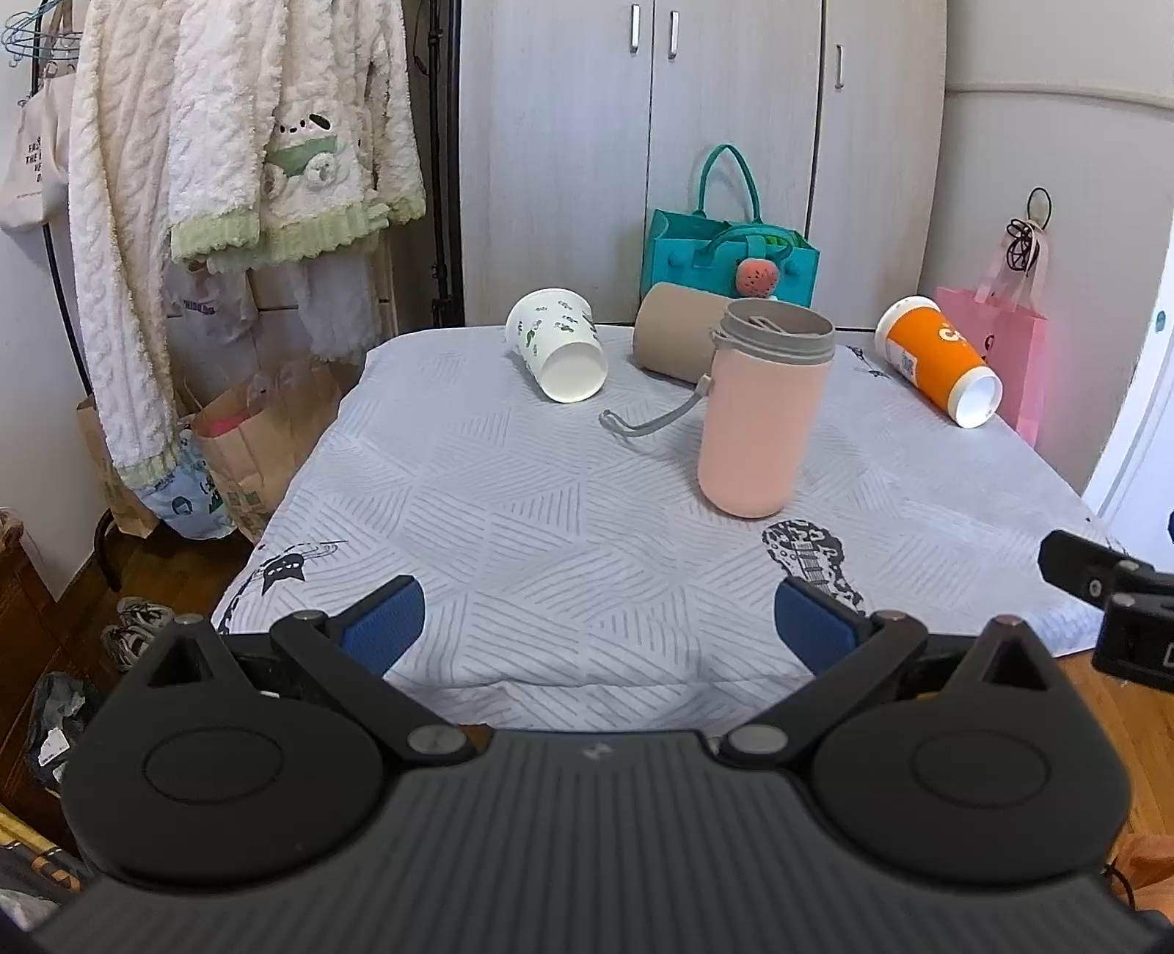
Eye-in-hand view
Poking the grey lid so it moves away from the image's vertical centre line: left or right side? Answer in JSON.
Answer:
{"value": "left"}
Sweeping the grey lid farther from the white leaf-printed paper cup: fingers go on which side of the grey lid, left or right, in the camera view? Answer in JSON.
Answer:
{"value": "left"}
